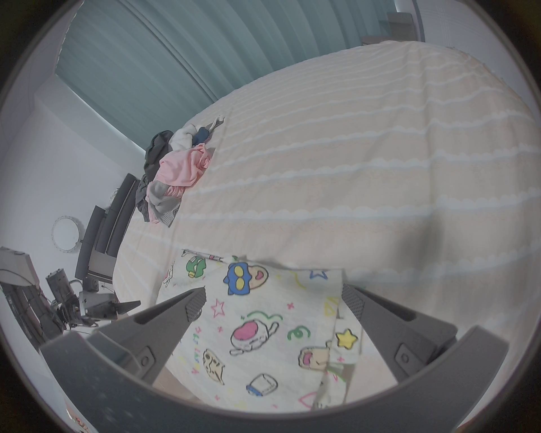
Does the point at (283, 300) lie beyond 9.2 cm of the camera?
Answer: yes
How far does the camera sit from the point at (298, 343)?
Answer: Around 11.5 cm.
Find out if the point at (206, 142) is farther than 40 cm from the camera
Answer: yes
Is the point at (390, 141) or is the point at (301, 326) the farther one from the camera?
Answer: The point at (390, 141) is farther.
